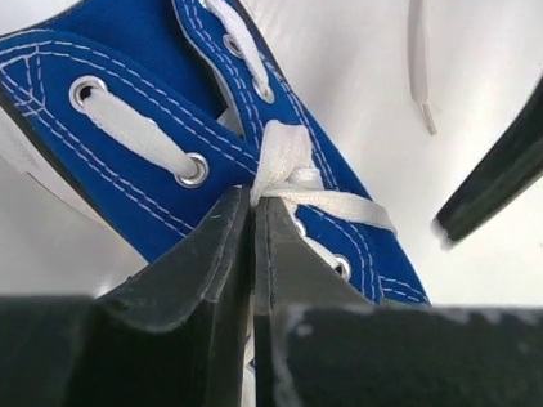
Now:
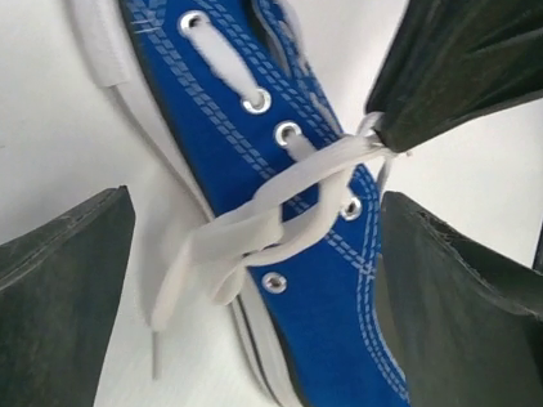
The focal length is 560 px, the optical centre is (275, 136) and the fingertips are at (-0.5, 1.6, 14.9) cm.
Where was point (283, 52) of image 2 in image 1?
[228, 86]
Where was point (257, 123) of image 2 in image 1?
[198, 198]
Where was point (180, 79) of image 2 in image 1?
[90, 164]
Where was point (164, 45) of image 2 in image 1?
[56, 128]
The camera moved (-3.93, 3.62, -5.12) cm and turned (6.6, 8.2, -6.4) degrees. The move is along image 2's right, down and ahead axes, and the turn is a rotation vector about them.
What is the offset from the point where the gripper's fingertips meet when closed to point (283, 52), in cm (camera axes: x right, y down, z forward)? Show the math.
In image 1: (228, 86)
Lens distortion: small
Corrected for the turn = (228, 86) rotated by (-6.6, -8.2, 6.4) degrees = (149, 141)
Parallax in x = 149 − 283 = -134 px
Pixels from centre = 149 − 275 = -126 px
Depth = (focal length × move right − pixels from centre × move ahead) ÷ parallax = (560 × (-3.93) − (-126) × (-5.12)) ÷ (-134) = (-2200.8 − 645.12) ÷ (-134) = -2845.92 ÷ (-134) = 21.2 cm
Right of the camera = (x − centre x) × depth ÷ focal length = (283 − 275) × 21.2 ÷ 560 = 0.3 cm
Down from the camera = (y − centre y) × depth ÷ focal length = (52 − 136) × 21.2 ÷ 560 = -3.2 cm
From the fingertips = (right, down, depth) − fingertips = (0.3, -3.2, 21.2) − (-0.5, 1.6, 14.9) = (0.8, -4.8, 6.3) cm
Between the fingers? no
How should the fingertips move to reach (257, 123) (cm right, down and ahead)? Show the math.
In image 1: (198, 198)
Lens distortion: small
Corrected for the turn = (198, 198) rotated by (-6.6, -8.2, 6.4) degrees = (101, 253)
Parallax in x = 101 − 257 = -156 px
Pixels from centre = 101 − 275 = -174 px
Depth = (focal length × move right − pixels from centre × move ahead) ÷ parallax = (560 × (-3.93) − (-174) × (-5.12)) ÷ (-156) = (-2200.8 − 890.88) ÷ (-156) = -3091.68 ÷ (-156) = 19.8 cm
Right of the camera = (x − centre x) × depth ÷ focal length = (257 − 275) × 19.8 ÷ 560 = -0.6 cm
Down from the camera = (y − centre y) × depth ÷ focal length = (123 − 136) × 19.8 ÷ 560 = -0.5 cm
From the fingertips = (right, down, depth) − fingertips = (-0.6, -0.5, 19.8) − (-0.5, 1.6, 14.9) = (-0.1, -2.1, 4.9) cm
Between the fingers? no
